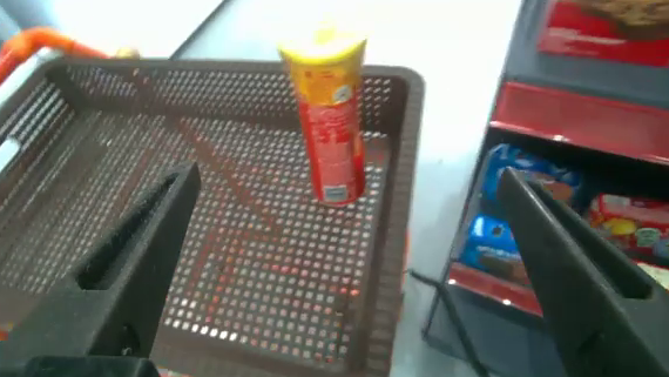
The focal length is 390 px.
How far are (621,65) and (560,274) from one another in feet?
0.97

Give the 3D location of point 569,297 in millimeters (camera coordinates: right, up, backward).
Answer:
(55, -26, -91)

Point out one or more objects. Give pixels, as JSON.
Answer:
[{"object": "red can", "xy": [330, 118]}, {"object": "basket", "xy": [82, 160]}]

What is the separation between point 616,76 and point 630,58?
1.7cm

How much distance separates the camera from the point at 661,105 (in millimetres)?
289

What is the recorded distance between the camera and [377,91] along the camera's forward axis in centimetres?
44.0

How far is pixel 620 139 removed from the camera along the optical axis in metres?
0.31

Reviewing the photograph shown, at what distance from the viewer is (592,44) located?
1.002 feet

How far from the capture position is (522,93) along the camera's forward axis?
32.6cm

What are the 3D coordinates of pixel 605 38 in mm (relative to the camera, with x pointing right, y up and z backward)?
(205, 114, -299)

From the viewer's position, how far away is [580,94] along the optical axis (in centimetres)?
31.2

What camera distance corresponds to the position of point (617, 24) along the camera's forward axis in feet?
0.95

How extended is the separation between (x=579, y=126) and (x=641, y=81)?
5.0cm

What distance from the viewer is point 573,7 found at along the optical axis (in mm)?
291
